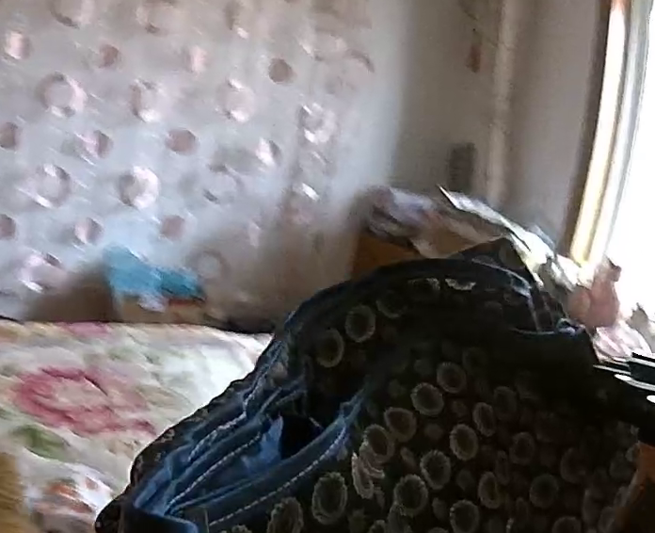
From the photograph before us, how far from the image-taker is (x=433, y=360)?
0.196 m

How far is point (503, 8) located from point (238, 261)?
1531mm

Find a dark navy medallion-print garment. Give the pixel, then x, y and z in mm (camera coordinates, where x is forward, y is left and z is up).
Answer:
(415, 468), at (173, -29, -61)

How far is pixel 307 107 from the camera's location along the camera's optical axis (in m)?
2.228

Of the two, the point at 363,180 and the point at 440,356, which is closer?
the point at 440,356

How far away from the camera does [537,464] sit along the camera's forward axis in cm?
18.7

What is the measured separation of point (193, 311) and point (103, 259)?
0.393 meters

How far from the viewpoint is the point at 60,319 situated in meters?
1.930

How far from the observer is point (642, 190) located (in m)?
1.994

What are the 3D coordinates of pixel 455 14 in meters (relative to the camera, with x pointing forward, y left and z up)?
(2.484, -0.649, 1.164)

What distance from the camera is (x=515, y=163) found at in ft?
7.705

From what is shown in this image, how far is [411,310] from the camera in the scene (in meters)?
0.197

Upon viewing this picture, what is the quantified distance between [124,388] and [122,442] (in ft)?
0.679

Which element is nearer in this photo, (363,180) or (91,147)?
(91,147)

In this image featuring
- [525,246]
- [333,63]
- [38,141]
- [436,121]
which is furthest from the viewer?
[436,121]

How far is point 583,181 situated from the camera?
208.1 cm

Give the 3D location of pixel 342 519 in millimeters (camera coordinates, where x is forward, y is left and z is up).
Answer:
(152, -6, -69)

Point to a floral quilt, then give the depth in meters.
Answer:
(10, 384), 0.966 meters

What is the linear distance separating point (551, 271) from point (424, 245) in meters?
0.491
